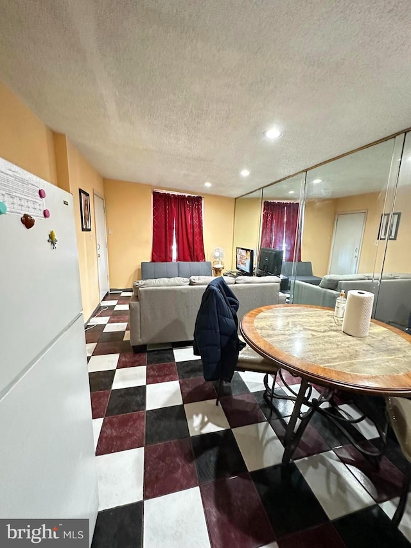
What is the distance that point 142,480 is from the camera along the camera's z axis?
1.15m

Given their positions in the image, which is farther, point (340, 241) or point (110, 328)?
point (340, 241)

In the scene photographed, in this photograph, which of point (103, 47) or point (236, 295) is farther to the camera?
point (236, 295)

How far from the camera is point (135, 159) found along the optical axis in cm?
293

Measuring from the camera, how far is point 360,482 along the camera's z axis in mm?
1177

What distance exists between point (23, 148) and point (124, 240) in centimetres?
281

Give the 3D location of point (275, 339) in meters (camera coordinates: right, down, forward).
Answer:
(0.39, 0.36, 1.17)

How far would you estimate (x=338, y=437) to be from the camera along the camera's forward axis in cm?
143

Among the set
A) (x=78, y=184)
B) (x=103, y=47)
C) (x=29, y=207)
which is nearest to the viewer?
(x=29, y=207)

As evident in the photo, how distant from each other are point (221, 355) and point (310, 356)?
1.95 feet

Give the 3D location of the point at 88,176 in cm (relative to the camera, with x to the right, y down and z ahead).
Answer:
(-173, -143, 314)

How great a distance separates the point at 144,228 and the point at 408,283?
14.5 feet

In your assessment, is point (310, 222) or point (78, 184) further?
point (310, 222)

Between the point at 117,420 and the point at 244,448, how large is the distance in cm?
89

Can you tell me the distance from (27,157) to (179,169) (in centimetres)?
194

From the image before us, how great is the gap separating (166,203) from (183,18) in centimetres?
378

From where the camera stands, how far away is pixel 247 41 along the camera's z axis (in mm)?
1107

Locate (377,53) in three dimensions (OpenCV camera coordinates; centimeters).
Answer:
(92, -118, 114)

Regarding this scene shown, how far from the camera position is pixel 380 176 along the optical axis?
262 centimetres

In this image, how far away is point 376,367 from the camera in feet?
3.14

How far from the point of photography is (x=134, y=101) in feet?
5.33

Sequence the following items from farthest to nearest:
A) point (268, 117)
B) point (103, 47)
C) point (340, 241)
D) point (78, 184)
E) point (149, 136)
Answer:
point (340, 241) → point (78, 184) → point (149, 136) → point (268, 117) → point (103, 47)

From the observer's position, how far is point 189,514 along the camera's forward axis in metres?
1.01
